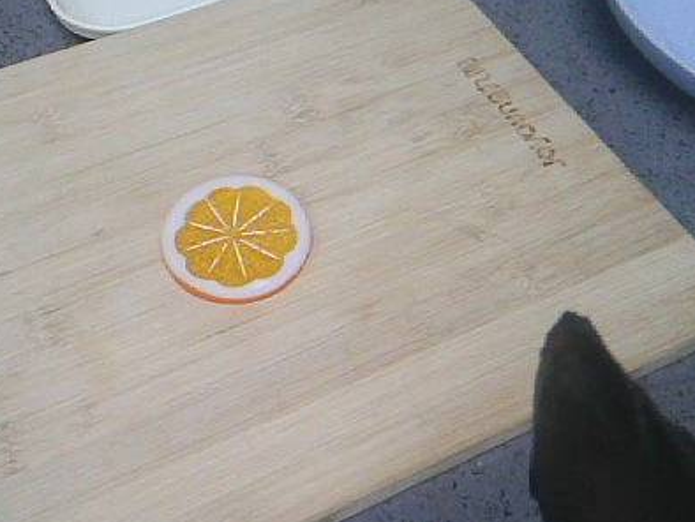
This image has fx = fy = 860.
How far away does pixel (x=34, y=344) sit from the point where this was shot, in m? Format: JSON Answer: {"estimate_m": 0.301}
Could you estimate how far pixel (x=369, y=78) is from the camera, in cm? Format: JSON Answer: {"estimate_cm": 38.4}
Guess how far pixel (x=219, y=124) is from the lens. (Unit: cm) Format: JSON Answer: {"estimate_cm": 36.4}
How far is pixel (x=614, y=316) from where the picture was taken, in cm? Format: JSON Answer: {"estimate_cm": 32.2}
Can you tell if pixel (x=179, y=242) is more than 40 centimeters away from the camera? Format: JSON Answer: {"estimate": false}
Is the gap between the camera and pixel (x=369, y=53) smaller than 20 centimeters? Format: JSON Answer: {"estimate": false}
